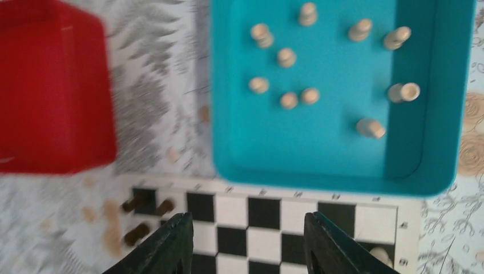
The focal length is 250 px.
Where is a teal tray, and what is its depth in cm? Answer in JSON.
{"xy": [298, 148], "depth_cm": 25.1}
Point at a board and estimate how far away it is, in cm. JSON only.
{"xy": [247, 217], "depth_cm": 27.4}
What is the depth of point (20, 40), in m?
0.318
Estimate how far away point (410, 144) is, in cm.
22.6
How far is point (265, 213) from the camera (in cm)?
26.8
